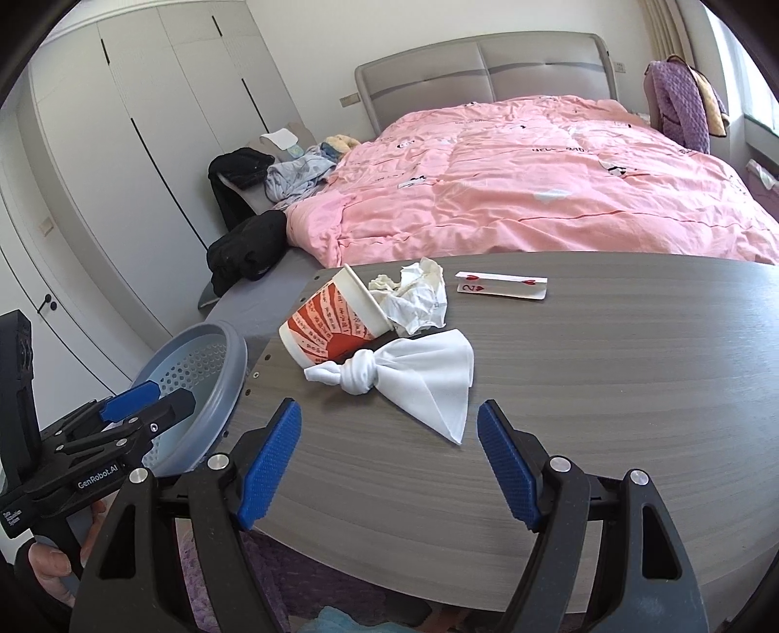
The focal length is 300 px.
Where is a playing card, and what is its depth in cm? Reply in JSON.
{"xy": [502, 288], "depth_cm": 25.8}
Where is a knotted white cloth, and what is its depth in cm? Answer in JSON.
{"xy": [414, 375], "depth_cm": 21.0}
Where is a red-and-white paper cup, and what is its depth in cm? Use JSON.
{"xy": [336, 324], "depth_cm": 23.0}
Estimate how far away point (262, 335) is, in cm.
61.3
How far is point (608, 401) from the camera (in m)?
0.16
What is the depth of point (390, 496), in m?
0.17
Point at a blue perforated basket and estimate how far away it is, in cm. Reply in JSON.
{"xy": [205, 370], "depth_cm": 42.9}
